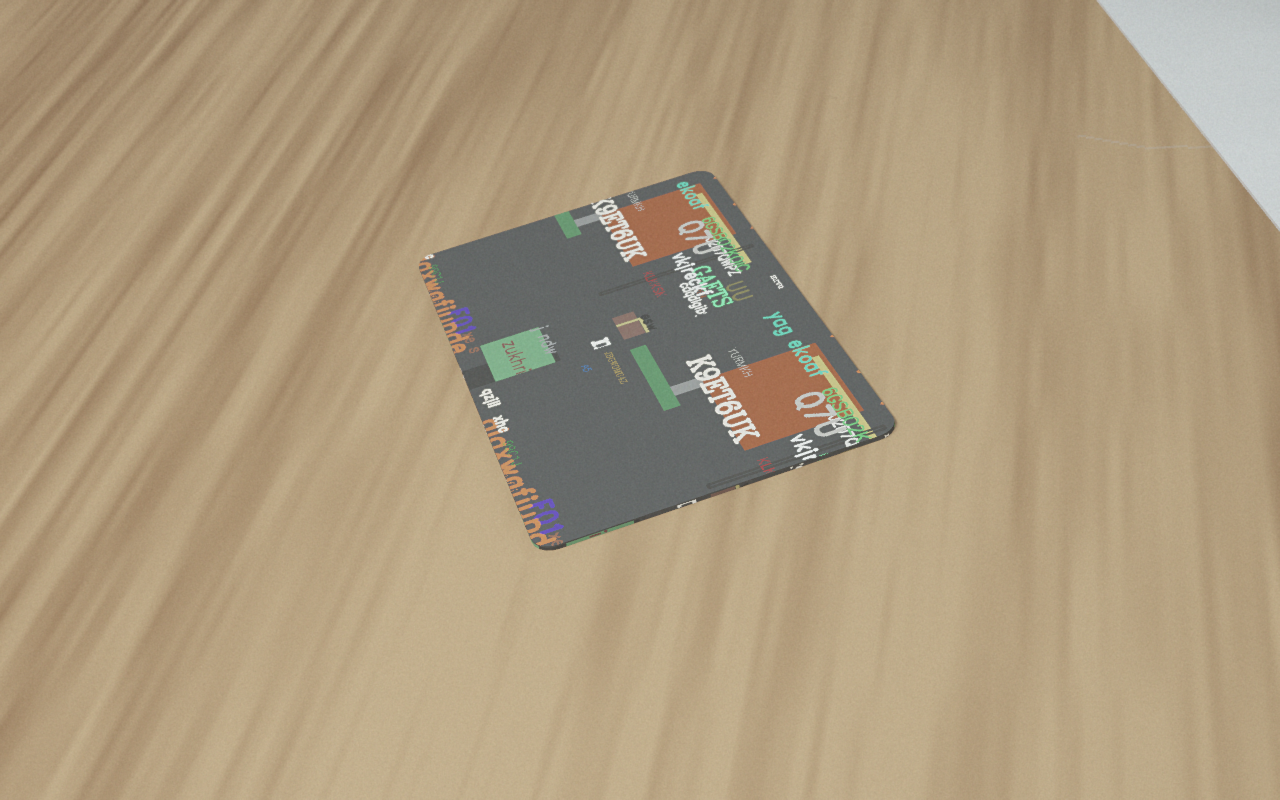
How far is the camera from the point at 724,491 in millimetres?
261

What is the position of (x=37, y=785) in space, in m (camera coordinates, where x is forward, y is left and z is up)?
(0.240, 0.076, -0.049)

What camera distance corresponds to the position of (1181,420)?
25.6 cm

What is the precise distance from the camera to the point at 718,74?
0.363 m

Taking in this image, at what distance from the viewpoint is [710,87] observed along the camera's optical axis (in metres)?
0.360

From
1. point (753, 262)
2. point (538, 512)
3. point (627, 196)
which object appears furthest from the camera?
point (627, 196)

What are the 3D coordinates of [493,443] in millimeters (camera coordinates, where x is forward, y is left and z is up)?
(279, 22, -6)

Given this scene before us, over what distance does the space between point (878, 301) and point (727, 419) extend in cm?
3.5

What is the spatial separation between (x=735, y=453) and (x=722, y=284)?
0.145 feet

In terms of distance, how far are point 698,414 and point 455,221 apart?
8.1 centimetres

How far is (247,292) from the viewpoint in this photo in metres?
0.329

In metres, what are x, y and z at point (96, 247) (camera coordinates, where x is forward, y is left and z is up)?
(0.353, 0.101, 0.028)

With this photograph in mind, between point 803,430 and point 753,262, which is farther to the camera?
point 753,262

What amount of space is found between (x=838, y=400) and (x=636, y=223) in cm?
6.5

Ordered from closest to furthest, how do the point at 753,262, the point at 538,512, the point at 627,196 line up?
the point at 538,512, the point at 753,262, the point at 627,196

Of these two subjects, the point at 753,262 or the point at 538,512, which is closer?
the point at 538,512

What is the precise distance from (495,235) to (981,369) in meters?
0.095

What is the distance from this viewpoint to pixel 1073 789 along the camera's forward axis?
209 millimetres

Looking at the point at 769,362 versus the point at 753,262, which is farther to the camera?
the point at 753,262

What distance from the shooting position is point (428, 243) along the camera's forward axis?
1.088 feet

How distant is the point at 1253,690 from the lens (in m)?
0.216

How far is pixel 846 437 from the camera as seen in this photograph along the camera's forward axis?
0.265 metres
